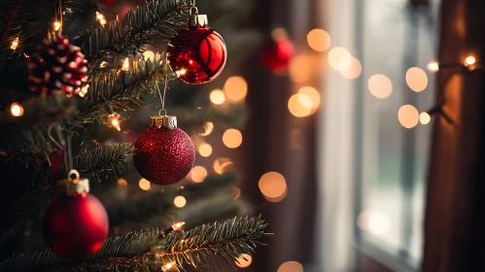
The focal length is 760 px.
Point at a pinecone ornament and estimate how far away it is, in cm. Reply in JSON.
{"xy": [57, 67], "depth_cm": 68.3}
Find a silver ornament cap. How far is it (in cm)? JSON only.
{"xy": [163, 121], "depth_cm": 77.6}
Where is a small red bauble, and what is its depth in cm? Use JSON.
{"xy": [163, 152], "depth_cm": 75.6}
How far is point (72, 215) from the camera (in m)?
0.66
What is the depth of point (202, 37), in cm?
78.0
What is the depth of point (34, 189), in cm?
78.6
